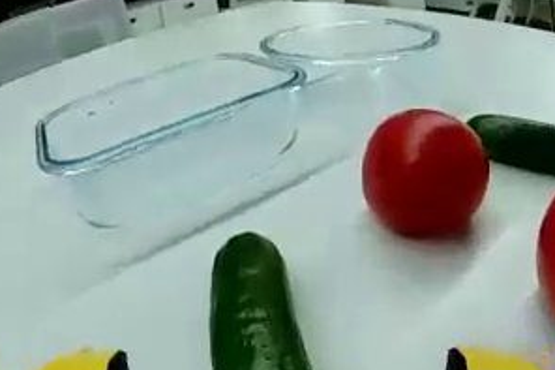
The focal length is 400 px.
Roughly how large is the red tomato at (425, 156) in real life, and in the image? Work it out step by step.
True size ≈ 6.4 cm
Edges: (425, 109), (425, 237)
Size in pixels = 237 - 109 = 128 px
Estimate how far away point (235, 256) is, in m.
0.158
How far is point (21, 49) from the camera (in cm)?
88.9
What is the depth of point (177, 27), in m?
1.038
